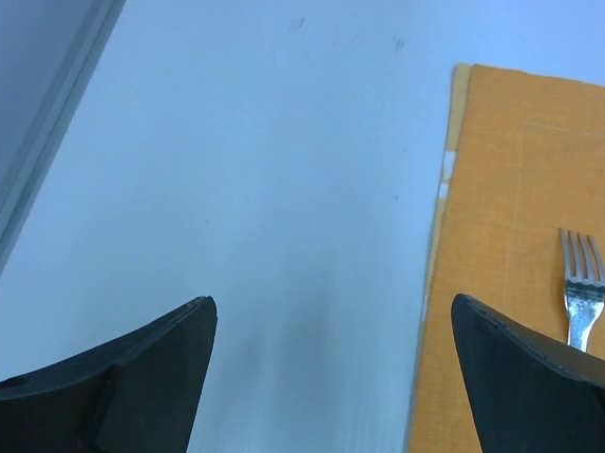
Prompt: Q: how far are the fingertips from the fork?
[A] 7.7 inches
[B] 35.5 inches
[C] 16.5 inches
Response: [A] 7.7 inches

